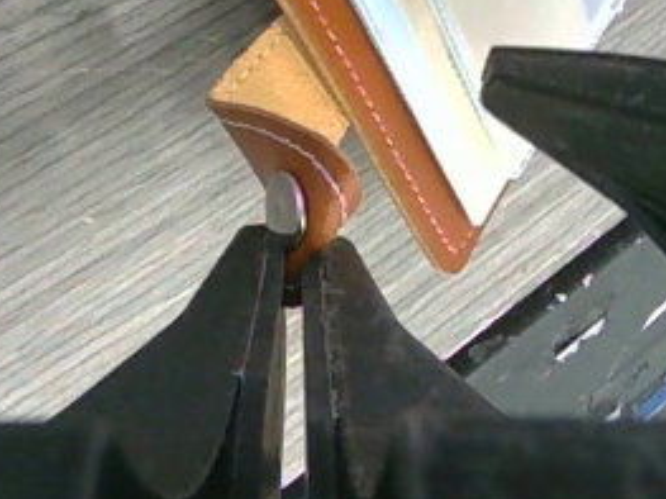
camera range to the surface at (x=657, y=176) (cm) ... 15.5
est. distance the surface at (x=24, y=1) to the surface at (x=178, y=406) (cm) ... 8.9
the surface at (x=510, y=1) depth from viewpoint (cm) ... 19.2
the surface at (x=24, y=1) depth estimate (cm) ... 15.3
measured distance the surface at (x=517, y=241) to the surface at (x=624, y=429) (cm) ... 22.1
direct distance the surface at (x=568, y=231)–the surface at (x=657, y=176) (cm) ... 11.0
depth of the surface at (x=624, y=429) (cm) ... 3.5
